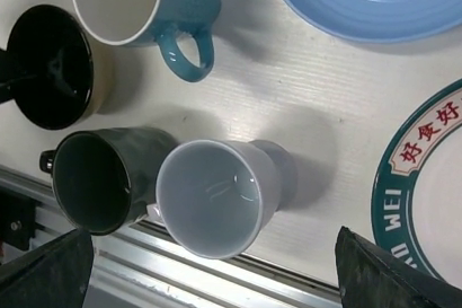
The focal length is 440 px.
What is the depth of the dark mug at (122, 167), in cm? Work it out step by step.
Physical size ≈ 12.0 cm
Edges: (58, 200), (176, 141)
Size in pixels = √((176 − 58)² + (200 − 141)²) = 132 px
Distance = focal length × physical size ÷ size in pixels = 440 × 12.0 ÷ 132 = 40.0 cm
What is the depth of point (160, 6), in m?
0.288
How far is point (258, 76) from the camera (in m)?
0.373
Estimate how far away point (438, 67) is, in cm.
30.8
